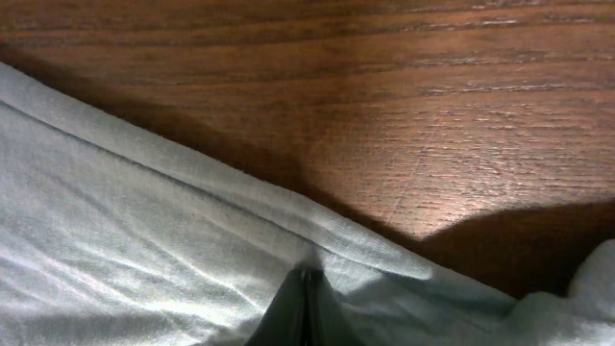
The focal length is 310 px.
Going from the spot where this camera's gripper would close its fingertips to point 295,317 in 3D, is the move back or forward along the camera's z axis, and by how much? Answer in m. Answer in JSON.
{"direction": "back", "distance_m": 0.031}

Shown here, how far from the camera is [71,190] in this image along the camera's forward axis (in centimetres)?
9.3

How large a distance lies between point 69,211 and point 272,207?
0.065 m

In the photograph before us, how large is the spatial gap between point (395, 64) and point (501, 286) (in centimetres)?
7.1

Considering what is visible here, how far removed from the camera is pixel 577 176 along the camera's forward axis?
0.073m

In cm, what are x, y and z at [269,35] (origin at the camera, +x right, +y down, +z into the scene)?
(-0.8, -3.0, 6.9)

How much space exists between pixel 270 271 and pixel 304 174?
0.111 ft

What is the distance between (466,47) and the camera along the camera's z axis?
0.213 feet

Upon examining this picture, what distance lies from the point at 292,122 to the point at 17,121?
0.258ft

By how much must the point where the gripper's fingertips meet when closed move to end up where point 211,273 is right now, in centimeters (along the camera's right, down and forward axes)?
(-2.9, -0.3, 0.3)

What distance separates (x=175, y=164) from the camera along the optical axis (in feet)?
0.282

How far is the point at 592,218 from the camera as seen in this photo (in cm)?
7.7

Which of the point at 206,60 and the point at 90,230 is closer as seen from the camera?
the point at 206,60

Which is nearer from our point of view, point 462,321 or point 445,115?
point 445,115

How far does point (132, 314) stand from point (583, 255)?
141 millimetres

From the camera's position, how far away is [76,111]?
0.273 feet

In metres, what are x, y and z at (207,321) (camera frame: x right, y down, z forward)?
(-0.033, 0.051, 0.106)

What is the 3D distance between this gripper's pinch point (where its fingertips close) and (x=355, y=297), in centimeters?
1.6

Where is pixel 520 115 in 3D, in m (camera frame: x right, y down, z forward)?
(0.048, -0.013, 0.069)

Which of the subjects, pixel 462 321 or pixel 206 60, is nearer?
pixel 206 60

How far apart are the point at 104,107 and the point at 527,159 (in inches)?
4.21

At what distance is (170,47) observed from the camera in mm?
73

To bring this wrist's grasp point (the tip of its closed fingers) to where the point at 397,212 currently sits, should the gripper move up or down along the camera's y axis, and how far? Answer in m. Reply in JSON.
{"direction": "up", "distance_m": 0.024}

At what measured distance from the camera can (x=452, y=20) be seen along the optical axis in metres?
0.063

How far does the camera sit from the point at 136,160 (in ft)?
0.287
